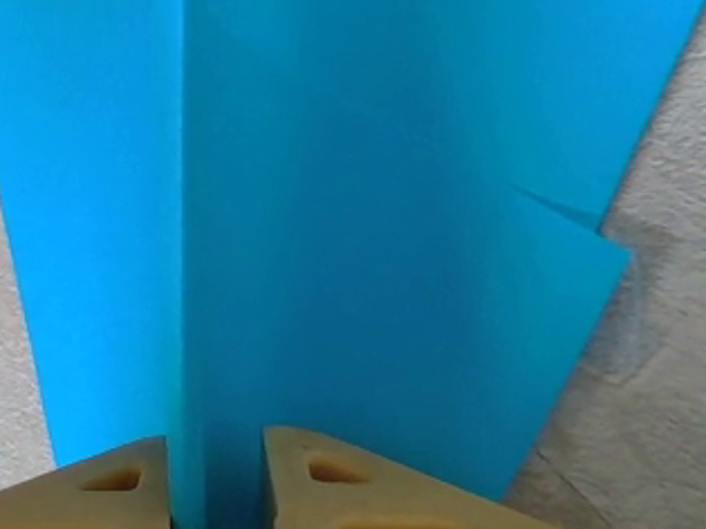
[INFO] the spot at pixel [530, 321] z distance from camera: 8.8 centimeters
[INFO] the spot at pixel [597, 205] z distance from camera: 8.5 centimeters
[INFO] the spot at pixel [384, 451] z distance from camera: 9.5 centimeters
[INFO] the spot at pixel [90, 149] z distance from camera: 10.7 centimeters
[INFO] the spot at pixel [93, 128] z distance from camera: 10.6 centimeters
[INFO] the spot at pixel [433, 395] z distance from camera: 9.2 centimeters
